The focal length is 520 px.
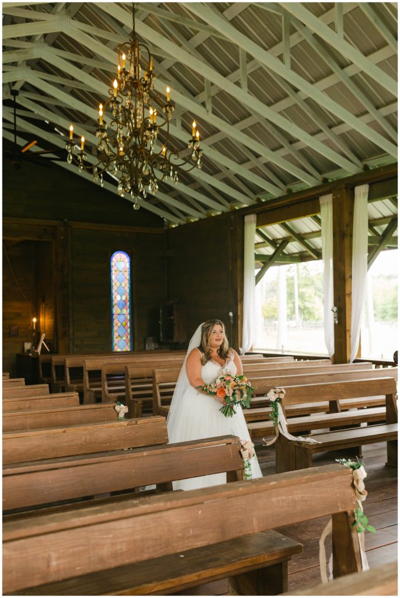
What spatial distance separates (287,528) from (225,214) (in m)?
8.71

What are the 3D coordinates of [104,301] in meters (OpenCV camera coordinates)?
(-2.39, 0.05, 12.97)

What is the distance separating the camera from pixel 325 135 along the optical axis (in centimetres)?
826

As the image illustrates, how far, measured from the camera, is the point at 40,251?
48.6 feet

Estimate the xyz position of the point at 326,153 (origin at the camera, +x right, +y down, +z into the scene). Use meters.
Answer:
(1.99, -2.27, 8.15)

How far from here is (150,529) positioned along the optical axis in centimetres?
159

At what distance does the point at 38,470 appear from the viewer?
7.15 ft

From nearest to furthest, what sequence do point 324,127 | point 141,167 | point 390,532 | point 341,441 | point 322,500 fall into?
1. point 322,500
2. point 390,532
3. point 341,441
4. point 141,167
5. point 324,127

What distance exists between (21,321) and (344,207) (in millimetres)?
9860

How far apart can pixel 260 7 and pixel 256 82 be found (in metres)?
1.90

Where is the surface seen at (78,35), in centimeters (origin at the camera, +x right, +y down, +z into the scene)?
(-174, -376, 743)

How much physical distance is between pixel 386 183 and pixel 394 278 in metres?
7.41

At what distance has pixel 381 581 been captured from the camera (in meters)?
1.20

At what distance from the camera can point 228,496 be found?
1.72 metres

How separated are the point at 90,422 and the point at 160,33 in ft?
20.9

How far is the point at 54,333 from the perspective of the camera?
42.3 feet

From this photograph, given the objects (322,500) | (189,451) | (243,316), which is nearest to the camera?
(322,500)

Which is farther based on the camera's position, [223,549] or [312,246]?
[312,246]

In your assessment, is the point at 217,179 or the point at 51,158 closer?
the point at 51,158

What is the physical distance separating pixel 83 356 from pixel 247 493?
23.7ft

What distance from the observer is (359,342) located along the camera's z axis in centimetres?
853

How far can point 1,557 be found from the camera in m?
1.38

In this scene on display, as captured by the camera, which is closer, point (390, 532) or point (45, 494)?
point (45, 494)
